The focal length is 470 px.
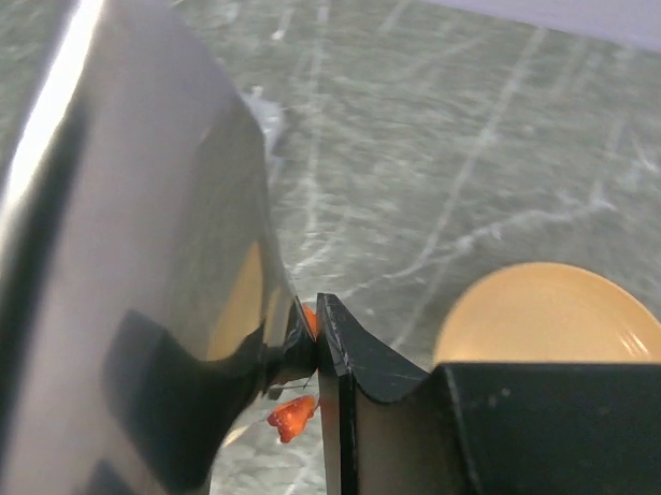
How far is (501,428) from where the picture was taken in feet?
0.107

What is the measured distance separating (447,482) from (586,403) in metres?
0.011

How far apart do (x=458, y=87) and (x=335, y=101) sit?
12.8cm

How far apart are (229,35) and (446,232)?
310 millimetres

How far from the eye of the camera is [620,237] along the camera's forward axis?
0.450m

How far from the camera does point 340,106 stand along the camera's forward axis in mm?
476

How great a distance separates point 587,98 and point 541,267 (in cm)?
21.1

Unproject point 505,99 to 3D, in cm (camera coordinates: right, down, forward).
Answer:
(17.8, -15.2, 49.0)

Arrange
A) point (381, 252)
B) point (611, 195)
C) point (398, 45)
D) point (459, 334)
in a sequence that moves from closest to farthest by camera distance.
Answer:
point (459, 334)
point (381, 252)
point (611, 195)
point (398, 45)

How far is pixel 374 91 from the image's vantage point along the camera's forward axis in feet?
1.589

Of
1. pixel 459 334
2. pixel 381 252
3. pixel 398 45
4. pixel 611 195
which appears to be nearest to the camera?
pixel 459 334

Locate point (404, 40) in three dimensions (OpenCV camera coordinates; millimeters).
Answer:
(79, -224, 507)

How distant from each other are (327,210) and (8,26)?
415 mm

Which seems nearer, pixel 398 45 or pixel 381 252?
pixel 381 252

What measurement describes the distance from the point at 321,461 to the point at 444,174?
1.409 feet

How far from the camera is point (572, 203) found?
45.8cm

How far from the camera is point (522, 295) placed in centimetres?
41.2

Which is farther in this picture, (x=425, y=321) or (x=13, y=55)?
(x=13, y=55)

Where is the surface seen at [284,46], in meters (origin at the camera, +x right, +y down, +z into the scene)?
(-0.051, -0.216, 0.495)

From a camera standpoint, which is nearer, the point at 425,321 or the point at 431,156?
the point at 425,321

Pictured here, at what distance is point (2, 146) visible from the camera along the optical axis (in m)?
0.438

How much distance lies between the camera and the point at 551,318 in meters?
0.413

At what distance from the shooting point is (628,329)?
40.5cm
